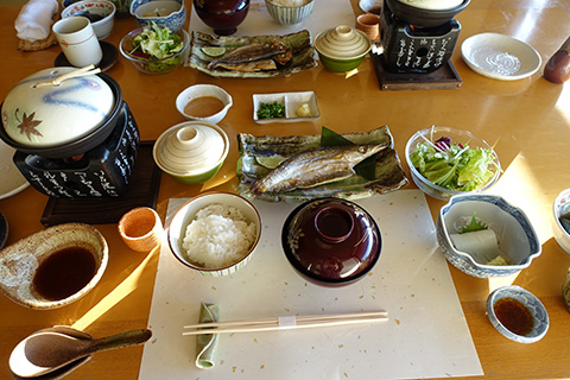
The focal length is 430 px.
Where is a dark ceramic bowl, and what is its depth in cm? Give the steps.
Pixel: (331, 241)
Edges: (282, 232), (379, 251)
Apparent size = sqrt((379 - 282)**2 + (251 - 232)**2) = 99 px
Real size ~ 11.4 cm
Distance from the camera = focal length * real size / apparent size = 430 * 11.4 / 99 = 49.5 cm
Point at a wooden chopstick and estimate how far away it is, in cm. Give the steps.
Pixel: (286, 323)
Edges: (184, 328), (386, 316)
Apparent size = sqrt((386 - 184)**2 + (328 - 316)**2) = 202 px
Real size ~ 24.0 cm
Distance from the camera = focal length * real size / apparent size = 430 * 24.0 / 202 = 51.1 cm
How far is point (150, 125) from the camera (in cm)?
73.7
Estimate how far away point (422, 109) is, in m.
0.76
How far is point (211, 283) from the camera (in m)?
0.55
